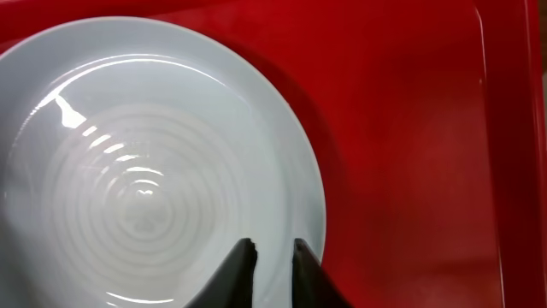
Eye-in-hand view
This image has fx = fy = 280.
Q: lateral offset of the red tray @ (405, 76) from the gripper fingers (cm)? Tell me briefly.
A: Maybe 6.7 cm to the right.
Q: In the wrist cam view, is the red tray up or down from where the gripper points, and by how much (cm)? Tell me briefly.
A: Shift 4.6 cm up to line up.
